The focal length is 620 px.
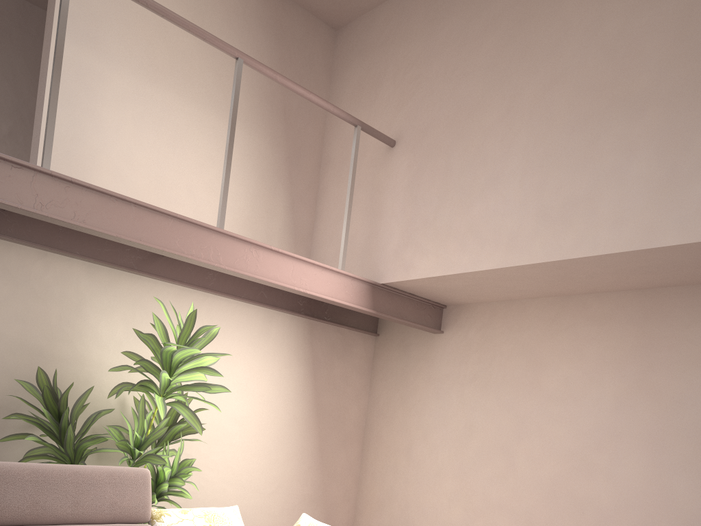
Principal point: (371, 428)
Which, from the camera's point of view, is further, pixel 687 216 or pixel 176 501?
pixel 176 501

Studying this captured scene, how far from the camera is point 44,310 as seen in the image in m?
3.43

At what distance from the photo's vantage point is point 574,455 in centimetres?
378

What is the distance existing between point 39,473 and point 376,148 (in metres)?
3.07

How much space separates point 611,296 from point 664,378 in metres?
0.60

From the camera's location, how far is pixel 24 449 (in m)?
3.42

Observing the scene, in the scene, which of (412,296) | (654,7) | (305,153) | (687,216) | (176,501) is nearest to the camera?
(687,216)

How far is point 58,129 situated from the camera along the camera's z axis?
350 cm

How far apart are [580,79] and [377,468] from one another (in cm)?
297

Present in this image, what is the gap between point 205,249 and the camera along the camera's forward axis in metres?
3.30

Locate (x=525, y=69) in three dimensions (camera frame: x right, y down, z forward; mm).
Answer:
(855, -1996, 3447)

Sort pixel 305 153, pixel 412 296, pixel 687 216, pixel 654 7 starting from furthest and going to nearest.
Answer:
pixel 305 153 → pixel 412 296 → pixel 654 7 → pixel 687 216

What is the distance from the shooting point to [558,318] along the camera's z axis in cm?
394

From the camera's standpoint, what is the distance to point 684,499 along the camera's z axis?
3.30 m

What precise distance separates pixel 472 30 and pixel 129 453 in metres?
3.19

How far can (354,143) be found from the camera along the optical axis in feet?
12.9

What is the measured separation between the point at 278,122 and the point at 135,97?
1.05m

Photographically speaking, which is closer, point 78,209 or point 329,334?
point 78,209

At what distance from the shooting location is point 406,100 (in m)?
4.12

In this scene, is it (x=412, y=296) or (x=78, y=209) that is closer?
(x=78, y=209)

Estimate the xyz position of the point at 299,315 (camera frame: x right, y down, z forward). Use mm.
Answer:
(-529, -833, 4558)

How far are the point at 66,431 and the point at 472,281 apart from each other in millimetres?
2437

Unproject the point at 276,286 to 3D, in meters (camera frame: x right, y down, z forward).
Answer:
(-0.56, -0.84, 3.65)
